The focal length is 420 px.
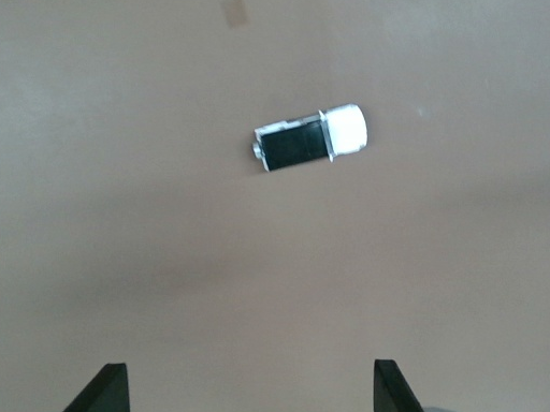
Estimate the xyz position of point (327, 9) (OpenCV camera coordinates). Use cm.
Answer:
(5.9, -22.2, 47.0)

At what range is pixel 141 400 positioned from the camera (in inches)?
24.09

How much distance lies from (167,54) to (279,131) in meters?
0.158

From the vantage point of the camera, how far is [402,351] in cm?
58.9

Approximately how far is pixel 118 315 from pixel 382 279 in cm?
36.6

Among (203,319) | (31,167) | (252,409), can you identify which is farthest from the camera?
(252,409)

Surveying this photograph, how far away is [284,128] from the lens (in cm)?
48.1

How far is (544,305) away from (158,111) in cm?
57.6

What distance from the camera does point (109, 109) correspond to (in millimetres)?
500

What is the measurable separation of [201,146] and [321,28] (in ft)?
0.644

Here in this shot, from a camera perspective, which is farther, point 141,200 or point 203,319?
point 203,319

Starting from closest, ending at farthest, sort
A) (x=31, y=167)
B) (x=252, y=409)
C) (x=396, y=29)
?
(x=396, y=29) < (x=31, y=167) < (x=252, y=409)

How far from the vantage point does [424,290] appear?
563 mm

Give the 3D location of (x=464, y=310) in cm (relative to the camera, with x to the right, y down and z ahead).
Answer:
(26.4, 14.6, 57.1)

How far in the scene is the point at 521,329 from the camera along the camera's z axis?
579 mm

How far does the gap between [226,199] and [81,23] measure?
260 millimetres

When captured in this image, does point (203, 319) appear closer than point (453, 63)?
No

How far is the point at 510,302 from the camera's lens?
22.35 inches

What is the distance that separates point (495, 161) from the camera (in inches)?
20.28

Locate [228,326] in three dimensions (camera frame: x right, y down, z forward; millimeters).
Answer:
(-65, 169, 578)

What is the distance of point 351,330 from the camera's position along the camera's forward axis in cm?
58.0

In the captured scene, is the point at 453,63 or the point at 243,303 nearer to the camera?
the point at 453,63

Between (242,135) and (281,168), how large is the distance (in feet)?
0.208
